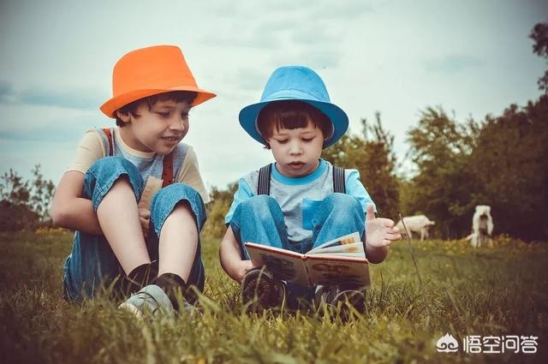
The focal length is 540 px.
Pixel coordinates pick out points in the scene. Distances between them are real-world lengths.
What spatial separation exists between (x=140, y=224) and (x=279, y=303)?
69cm

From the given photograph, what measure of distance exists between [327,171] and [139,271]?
3.77 feet

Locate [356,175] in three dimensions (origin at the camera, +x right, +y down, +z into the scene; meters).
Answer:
(0.44, -0.04, 2.87)

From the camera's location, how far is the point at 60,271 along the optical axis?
417cm

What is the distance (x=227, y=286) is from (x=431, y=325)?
137 cm

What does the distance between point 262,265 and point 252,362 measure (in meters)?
0.88

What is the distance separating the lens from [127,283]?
247 cm

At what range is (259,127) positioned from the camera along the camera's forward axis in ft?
9.78

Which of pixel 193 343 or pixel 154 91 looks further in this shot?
pixel 154 91

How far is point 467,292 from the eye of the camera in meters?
3.00

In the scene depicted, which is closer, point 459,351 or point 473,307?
point 459,351

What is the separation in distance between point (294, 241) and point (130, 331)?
49.1 inches

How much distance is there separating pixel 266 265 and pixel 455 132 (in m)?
19.3

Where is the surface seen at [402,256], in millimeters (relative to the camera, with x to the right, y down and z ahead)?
(1966, 1137, 8273)

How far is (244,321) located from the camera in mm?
1767

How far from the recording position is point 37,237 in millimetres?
8430

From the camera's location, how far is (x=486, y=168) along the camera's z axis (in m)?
17.4

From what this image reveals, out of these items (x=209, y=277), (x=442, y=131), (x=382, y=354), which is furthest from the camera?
(x=442, y=131)

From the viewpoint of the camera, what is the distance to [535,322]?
2389 millimetres

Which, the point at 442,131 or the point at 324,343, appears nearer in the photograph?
the point at 324,343

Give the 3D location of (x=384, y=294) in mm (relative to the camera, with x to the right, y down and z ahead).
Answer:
(585, 596, 2881)

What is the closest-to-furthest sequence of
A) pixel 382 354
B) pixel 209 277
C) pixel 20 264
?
1. pixel 382 354
2. pixel 209 277
3. pixel 20 264

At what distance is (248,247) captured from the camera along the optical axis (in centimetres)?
214
